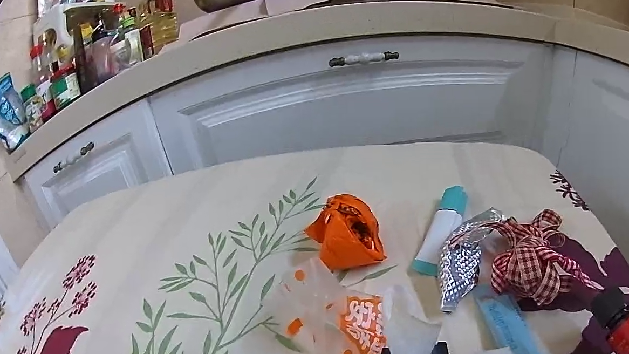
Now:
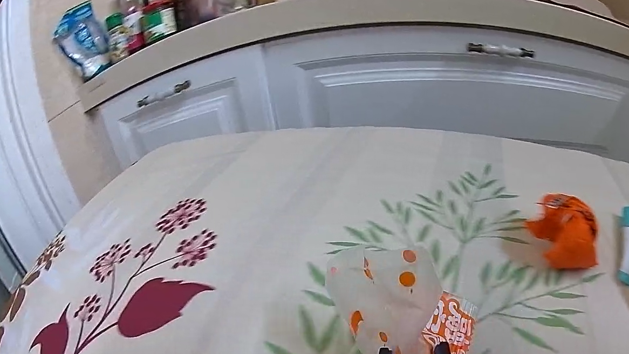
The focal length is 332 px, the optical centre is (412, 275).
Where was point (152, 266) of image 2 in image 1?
[57, 318]
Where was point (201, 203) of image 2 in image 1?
[92, 259]
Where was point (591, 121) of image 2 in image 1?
[478, 110]
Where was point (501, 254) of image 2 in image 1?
[287, 266]
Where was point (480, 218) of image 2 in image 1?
[282, 234]
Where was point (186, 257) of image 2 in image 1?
[77, 306]
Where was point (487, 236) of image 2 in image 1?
[281, 251]
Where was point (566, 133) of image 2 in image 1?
[452, 126]
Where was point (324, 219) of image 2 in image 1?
[164, 259]
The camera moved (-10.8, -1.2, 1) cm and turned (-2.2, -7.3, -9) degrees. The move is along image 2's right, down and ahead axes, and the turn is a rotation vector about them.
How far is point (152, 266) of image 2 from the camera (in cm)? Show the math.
In image 1: (57, 318)
Lens distortion: too large to triangulate
Depth by eye ~ 19.7 cm
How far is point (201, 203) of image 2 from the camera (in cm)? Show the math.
In image 1: (92, 259)
Lens distortion: too large to triangulate
Depth by eye ~ 25.5 cm
